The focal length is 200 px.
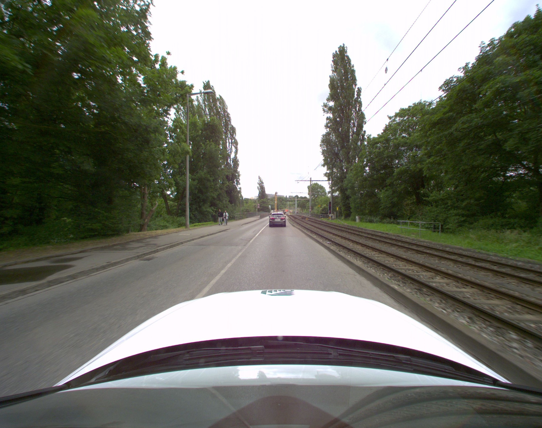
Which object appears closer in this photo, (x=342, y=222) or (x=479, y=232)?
(x=479, y=232)

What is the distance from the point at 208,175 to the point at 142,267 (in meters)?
21.3

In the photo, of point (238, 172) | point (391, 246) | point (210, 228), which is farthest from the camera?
point (238, 172)

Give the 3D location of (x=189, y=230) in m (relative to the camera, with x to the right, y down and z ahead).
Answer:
(-6.47, 1.33, 15.46)

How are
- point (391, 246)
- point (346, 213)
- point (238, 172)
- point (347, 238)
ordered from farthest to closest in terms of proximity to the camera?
point (238, 172)
point (346, 213)
point (347, 238)
point (391, 246)

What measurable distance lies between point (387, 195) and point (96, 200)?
1049 inches

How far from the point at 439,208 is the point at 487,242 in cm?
857

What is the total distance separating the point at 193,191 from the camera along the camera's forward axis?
25429 millimetres

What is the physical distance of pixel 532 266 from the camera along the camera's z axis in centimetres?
726

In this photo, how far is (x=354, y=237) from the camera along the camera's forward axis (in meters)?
14.8

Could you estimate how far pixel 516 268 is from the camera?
7.15 m

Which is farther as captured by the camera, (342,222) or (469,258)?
(342,222)

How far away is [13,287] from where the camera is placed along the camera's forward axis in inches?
157

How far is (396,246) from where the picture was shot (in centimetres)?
1134

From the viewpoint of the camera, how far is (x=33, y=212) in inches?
642

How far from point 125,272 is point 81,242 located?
587cm

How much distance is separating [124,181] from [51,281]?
26.4 feet

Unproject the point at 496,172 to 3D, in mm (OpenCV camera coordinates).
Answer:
(23869, -4281, 21872)

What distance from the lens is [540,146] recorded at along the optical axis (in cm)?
1073

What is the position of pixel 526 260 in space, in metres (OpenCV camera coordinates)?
(9.68, 1.83, 7.80)

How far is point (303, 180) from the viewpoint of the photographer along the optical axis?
41580mm

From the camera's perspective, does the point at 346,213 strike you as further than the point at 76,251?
Yes

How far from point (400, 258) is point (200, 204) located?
80.1 ft
